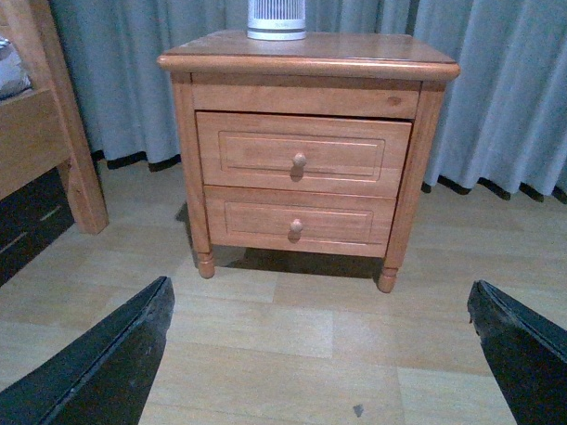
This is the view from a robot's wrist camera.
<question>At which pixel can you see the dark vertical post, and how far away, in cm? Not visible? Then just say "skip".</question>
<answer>skip</answer>
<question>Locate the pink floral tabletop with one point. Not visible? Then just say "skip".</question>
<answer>skip</answer>
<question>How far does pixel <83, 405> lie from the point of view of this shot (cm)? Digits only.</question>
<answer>6.5</answer>
